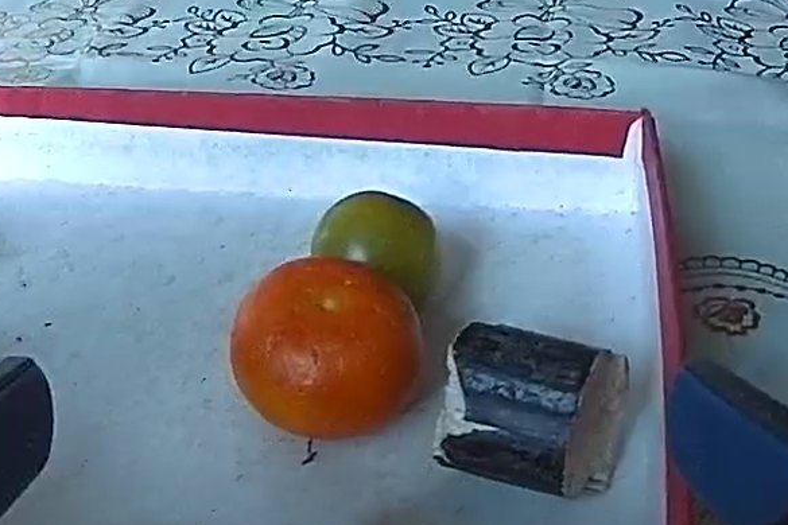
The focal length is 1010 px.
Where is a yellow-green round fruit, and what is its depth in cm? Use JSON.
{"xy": [377, 228], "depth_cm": 25.1}
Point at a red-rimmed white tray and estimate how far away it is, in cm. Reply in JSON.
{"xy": [93, 234], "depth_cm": 30.9}
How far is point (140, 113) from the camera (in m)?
0.327
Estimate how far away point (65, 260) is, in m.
0.298
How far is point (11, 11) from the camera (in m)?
0.521
